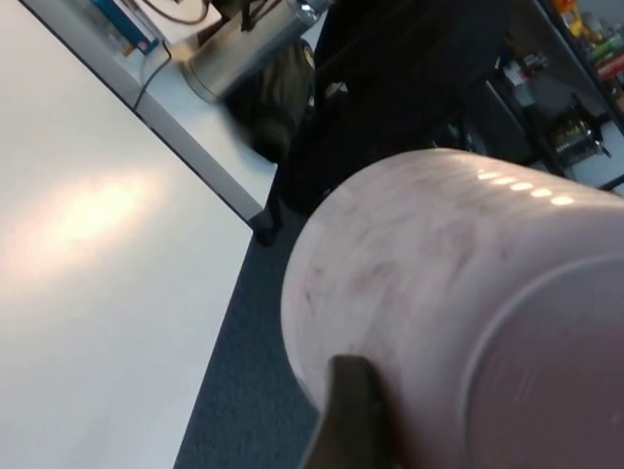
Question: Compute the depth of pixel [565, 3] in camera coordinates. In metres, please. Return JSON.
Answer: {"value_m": 3.655}

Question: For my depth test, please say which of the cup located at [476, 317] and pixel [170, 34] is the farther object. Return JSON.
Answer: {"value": "pixel [170, 34]"}

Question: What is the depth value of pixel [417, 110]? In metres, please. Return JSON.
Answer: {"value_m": 1.841}

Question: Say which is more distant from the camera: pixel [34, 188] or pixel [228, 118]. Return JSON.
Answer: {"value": "pixel [228, 118]"}

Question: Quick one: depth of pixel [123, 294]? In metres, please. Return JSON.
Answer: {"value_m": 0.712}

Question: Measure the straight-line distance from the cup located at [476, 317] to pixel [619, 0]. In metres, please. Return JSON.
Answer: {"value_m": 4.027}

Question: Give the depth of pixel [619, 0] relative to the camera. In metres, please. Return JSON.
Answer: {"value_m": 3.660}

